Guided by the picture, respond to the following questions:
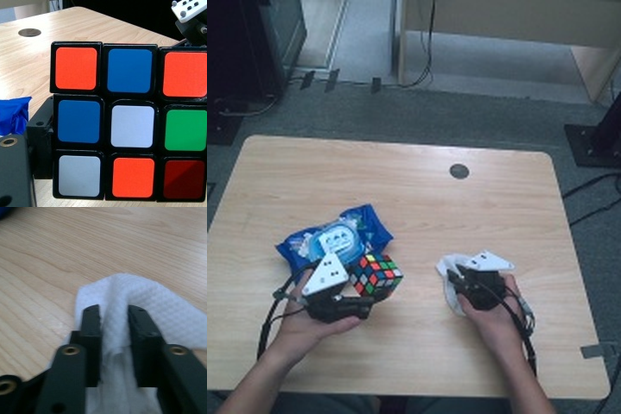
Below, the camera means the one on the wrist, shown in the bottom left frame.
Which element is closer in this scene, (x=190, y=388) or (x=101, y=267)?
(x=190, y=388)

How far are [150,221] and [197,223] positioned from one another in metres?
0.043

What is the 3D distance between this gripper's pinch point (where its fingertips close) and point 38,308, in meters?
0.051

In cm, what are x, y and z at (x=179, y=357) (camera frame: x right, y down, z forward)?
(2.7, 1.6, 6.6)

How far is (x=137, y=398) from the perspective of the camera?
81mm

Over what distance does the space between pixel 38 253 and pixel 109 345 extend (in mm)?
108

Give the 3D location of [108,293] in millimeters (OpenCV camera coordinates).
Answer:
(3, -10, 114)

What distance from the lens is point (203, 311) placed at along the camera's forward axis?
4.60 inches

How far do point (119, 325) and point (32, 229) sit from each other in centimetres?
13.5

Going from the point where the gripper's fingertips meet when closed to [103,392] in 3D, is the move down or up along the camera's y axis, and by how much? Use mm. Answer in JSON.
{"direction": "down", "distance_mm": 27}

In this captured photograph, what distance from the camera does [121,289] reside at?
109mm

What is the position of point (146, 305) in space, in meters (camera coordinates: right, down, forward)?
(0.025, -0.003, 0.108)

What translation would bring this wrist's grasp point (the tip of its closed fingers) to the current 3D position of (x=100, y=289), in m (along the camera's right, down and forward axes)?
(-0.007, -0.022, 0.004)

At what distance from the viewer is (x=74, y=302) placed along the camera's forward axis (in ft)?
0.403

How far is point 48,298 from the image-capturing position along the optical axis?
129mm

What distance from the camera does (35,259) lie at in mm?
149

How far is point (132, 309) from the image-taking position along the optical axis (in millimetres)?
95

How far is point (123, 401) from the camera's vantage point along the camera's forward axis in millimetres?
80

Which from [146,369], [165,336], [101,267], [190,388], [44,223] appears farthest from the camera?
[44,223]

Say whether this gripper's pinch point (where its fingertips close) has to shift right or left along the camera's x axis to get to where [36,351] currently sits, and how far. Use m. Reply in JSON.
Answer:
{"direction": "left", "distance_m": 0.044}

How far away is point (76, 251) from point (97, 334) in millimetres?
101

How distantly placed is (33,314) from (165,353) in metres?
0.088

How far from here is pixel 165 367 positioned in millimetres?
66

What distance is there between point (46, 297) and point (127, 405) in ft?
0.283

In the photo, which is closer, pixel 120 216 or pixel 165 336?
pixel 165 336

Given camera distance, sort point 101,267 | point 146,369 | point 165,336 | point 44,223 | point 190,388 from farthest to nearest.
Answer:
point 44,223 → point 101,267 → point 165,336 → point 146,369 → point 190,388

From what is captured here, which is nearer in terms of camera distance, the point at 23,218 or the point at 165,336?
the point at 165,336
